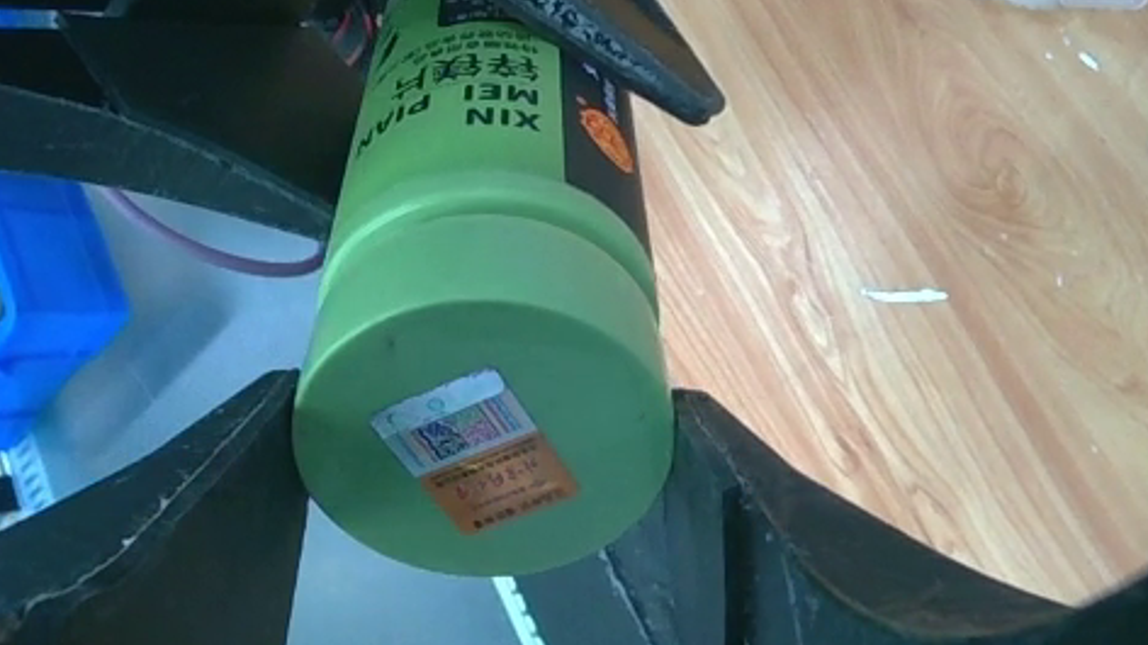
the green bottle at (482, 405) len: 8.1 centimeters
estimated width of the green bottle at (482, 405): 4.4 centimeters
